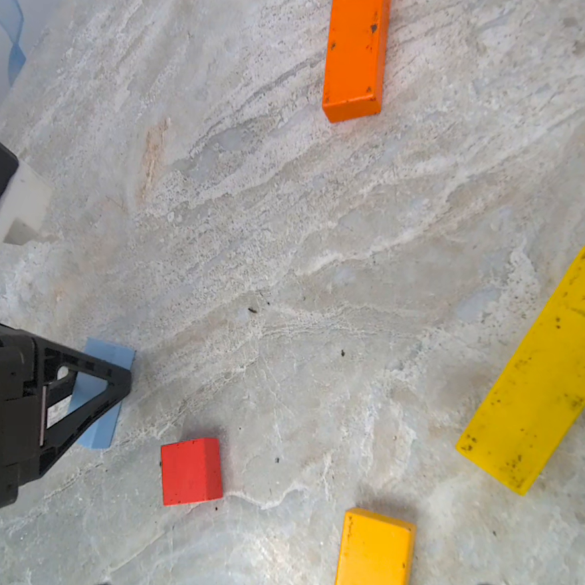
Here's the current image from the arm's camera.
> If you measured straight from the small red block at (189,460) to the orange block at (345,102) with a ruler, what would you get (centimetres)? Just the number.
18.9
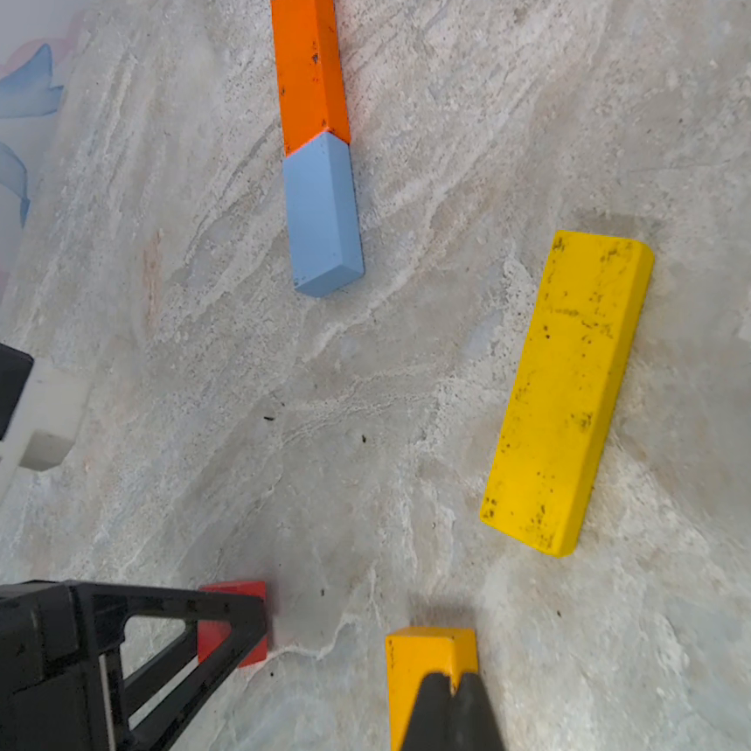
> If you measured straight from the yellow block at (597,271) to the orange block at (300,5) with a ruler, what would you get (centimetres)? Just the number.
20.0
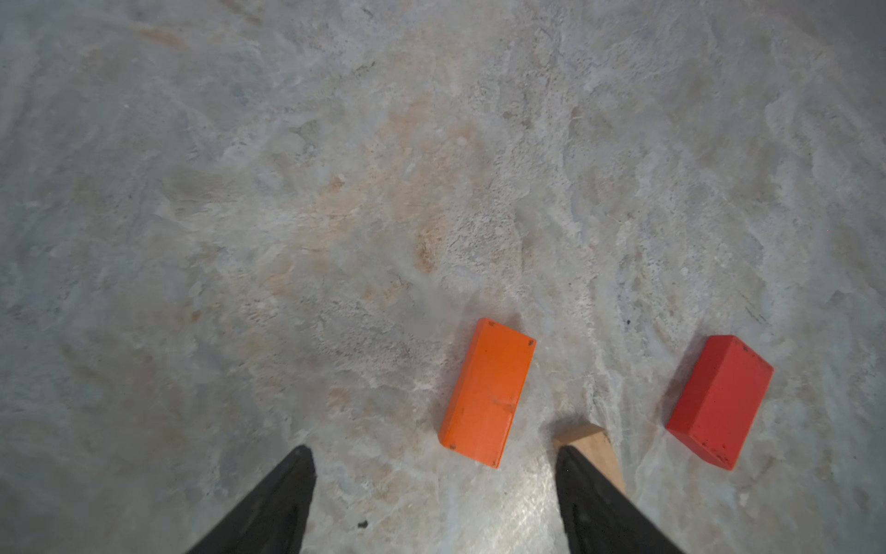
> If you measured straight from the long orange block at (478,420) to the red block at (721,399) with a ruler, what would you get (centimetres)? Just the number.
13.4
